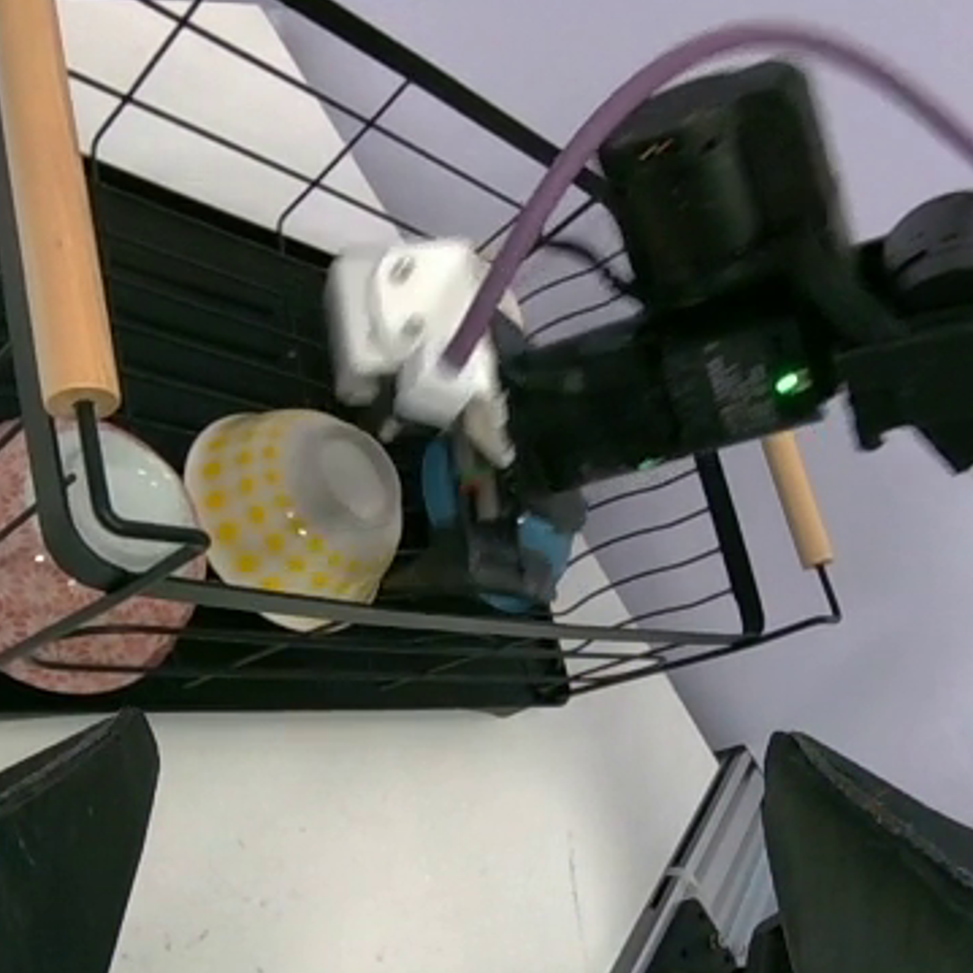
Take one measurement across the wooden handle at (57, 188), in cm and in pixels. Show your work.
True size ≈ 1.8 cm
Edges: (16, 195), (85, 184)
Size in the image = sqrt((85 - 16)^2 + (195 - 184)^2) = 70 px
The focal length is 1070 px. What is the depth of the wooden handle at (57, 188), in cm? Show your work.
Depth = focal length * true size / size in the image = 1070 * 1.8 / 70 = 27.5 cm
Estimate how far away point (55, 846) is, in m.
0.117
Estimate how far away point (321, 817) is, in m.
0.566
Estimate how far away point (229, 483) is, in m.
0.492
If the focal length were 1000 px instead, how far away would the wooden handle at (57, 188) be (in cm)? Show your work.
Depth = focal length * true size / size in the image = 1000 * 1.8 / 70 = 25.7 cm
